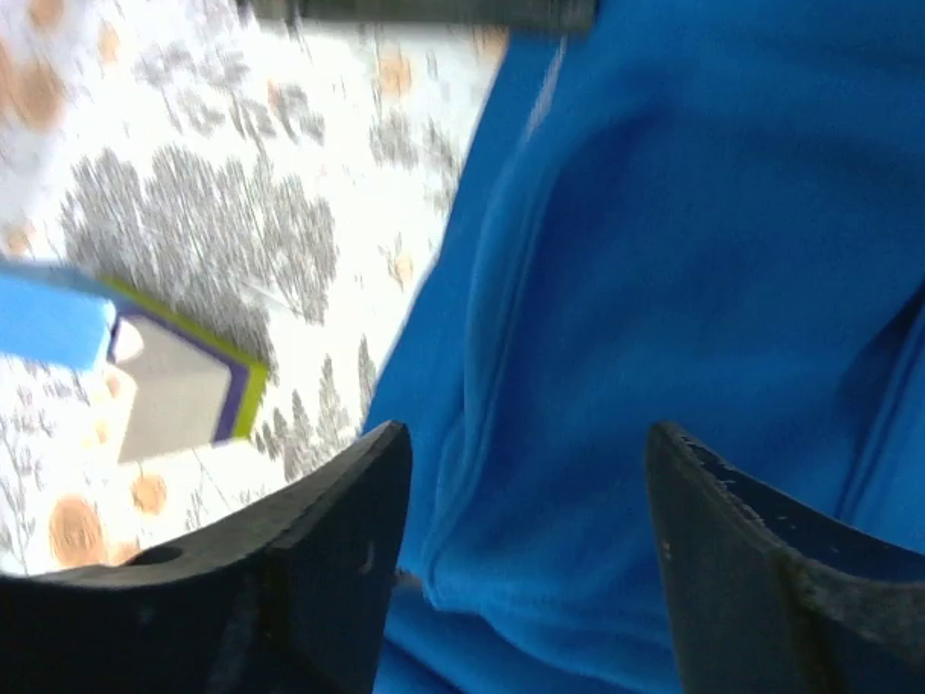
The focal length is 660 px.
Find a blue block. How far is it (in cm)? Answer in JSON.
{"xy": [32, 312], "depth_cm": 24.8}
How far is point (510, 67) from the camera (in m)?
0.204
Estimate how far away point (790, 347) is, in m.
0.165
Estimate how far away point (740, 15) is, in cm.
15.9
